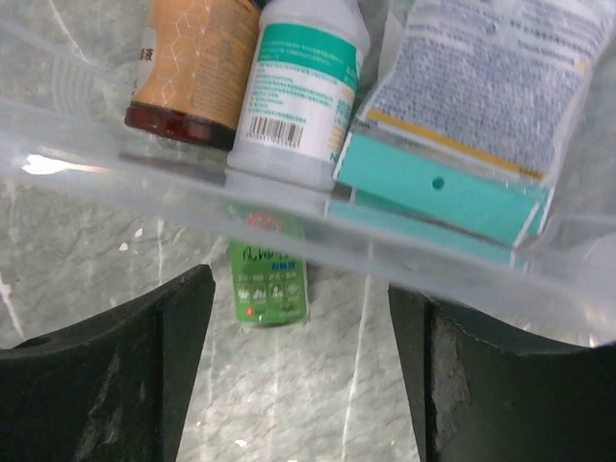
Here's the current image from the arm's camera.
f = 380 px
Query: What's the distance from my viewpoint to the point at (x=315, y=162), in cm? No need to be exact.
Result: I'd say 14 cm.
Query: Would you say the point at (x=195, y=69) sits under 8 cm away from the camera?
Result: no
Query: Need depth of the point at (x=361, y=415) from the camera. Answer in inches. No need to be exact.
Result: The point at (x=361, y=415) sits about 8 in away.
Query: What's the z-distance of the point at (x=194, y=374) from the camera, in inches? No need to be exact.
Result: 5 in.
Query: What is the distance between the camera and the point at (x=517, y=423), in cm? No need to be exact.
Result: 6 cm, roughly.
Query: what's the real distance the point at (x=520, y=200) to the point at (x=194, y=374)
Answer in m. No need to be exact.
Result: Roughly 0.13 m.
